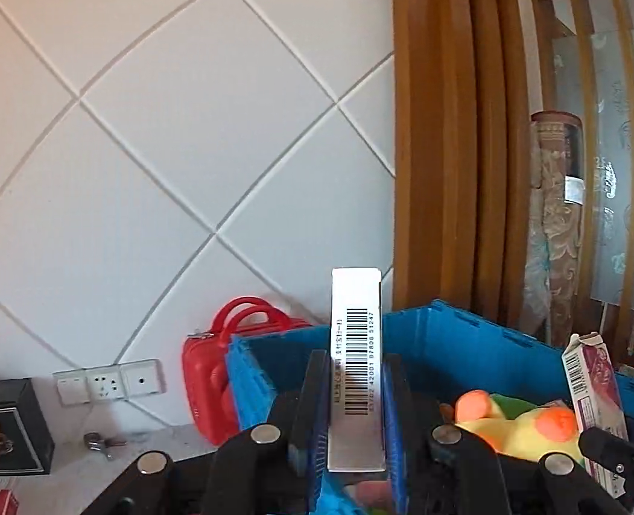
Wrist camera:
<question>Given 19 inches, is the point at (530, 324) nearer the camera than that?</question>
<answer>Nope</answer>
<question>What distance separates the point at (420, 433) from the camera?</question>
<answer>3.0 inches</answer>
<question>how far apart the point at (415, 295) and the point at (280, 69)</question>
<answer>24.9 inches</answer>
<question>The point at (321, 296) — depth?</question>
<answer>35.5 inches</answer>
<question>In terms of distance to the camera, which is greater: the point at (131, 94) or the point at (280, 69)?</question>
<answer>The point at (280, 69)</answer>
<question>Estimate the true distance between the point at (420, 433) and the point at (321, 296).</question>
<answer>32.5 inches</answer>
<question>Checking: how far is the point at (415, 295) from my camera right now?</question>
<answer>35.3 inches</answer>
